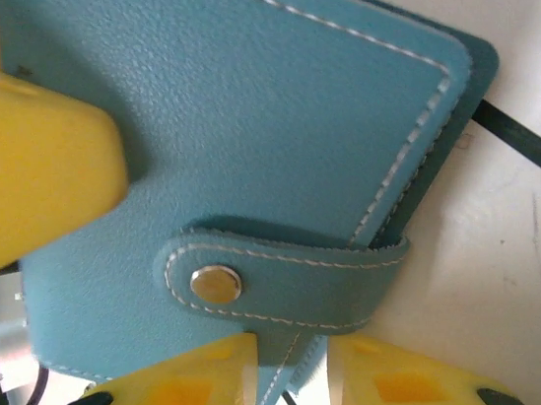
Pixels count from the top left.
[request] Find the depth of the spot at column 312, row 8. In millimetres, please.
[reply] About 51 millimetres.
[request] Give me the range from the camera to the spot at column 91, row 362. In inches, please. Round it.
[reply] About 4 inches.
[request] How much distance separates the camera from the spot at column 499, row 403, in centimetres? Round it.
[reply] About 6 centimetres.
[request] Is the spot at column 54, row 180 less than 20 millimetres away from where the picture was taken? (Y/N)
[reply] N.
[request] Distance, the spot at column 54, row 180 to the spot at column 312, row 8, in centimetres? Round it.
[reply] About 4 centimetres.
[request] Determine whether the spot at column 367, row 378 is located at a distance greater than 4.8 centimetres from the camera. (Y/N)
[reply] Y.
